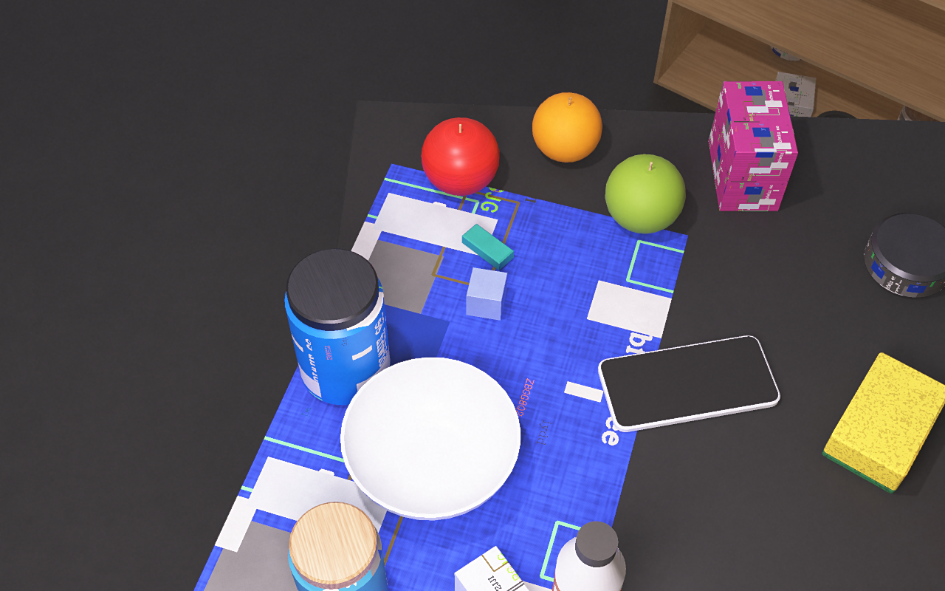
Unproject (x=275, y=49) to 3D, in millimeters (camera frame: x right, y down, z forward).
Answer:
(-397, -496, 2368)

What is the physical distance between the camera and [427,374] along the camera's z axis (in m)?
1.066

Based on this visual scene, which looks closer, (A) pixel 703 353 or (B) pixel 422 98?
(A) pixel 703 353

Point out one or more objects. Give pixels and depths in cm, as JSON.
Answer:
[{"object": "bottle", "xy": [590, 561], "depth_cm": 83.6}, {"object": "jar", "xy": [337, 550], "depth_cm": 89.1}]

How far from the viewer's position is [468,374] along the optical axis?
1.057 m

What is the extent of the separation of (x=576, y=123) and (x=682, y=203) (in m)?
0.138

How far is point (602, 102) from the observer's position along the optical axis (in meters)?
2.288

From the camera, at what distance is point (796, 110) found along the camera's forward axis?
224.3 centimetres

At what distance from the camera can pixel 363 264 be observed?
3.306 feet

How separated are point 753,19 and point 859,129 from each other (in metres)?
0.881

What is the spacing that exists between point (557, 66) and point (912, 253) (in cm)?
129.2

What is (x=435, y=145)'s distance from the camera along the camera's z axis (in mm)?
1182

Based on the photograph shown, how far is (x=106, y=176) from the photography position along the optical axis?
2.175 meters

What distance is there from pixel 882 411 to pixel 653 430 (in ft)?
0.664

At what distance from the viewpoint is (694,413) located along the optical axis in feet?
3.526

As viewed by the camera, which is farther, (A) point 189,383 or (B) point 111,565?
(A) point 189,383

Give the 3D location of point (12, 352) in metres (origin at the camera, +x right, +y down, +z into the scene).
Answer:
(-0.766, 0.095, 1.957)

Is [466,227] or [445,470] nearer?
[445,470]
